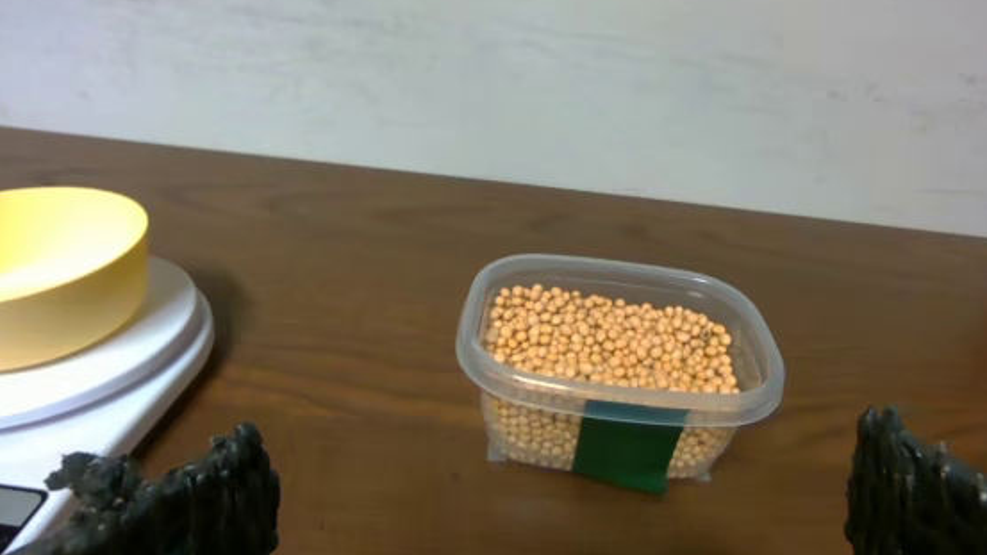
tool tip to the white scale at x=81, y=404 along axis (metres) = 0.143
claw tip to the pale yellow bowl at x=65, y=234 distance (metres) = 0.361
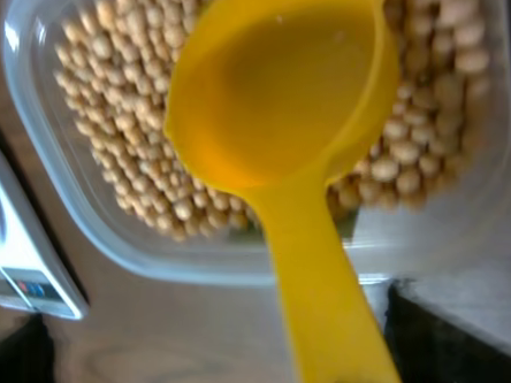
tool tip to the scale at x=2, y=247 along axis (metres) = 0.201
claw tip to the yellow plastic scoop at x=285, y=70 distance (metres) = 0.079
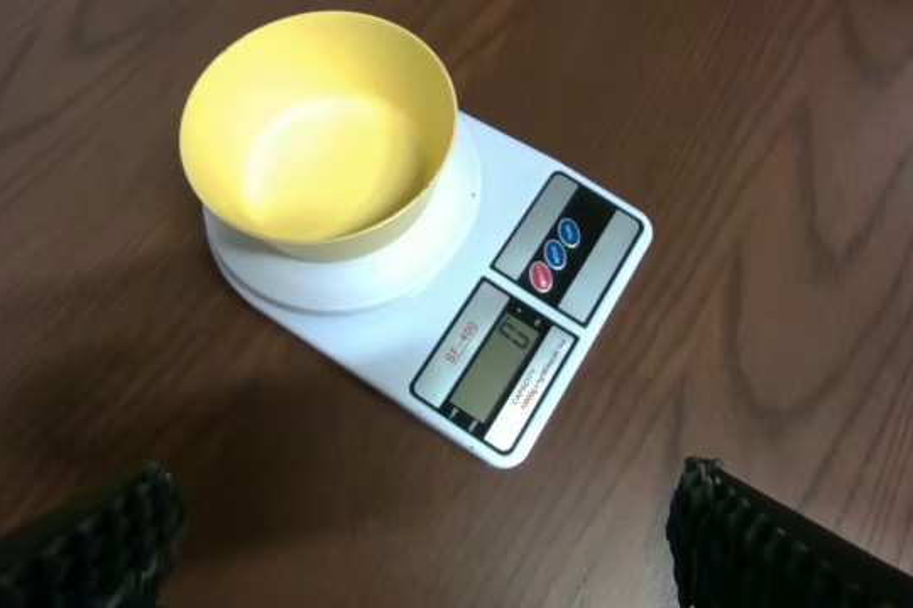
tool tip to the pale yellow bowl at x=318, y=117 along axis (metres) = 0.220
claw tip to the white scale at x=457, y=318 distance (metres) = 0.171
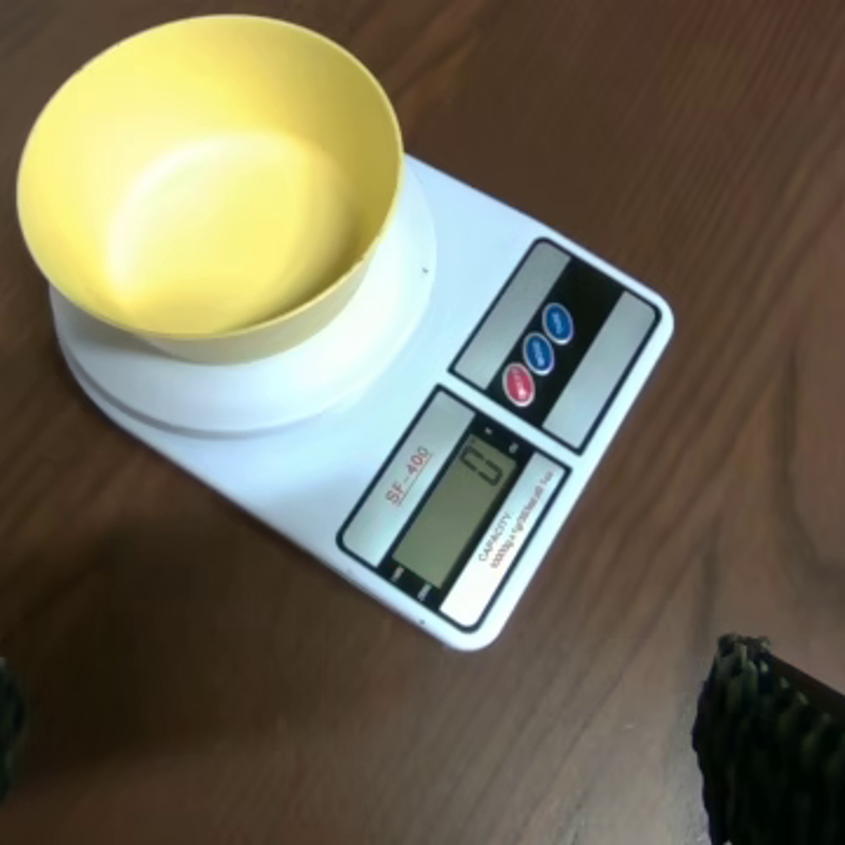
tool tip to the white scale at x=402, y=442 along axis (metres) = 0.163
claw tip to the pale yellow bowl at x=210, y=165 distance (metres) = 0.232
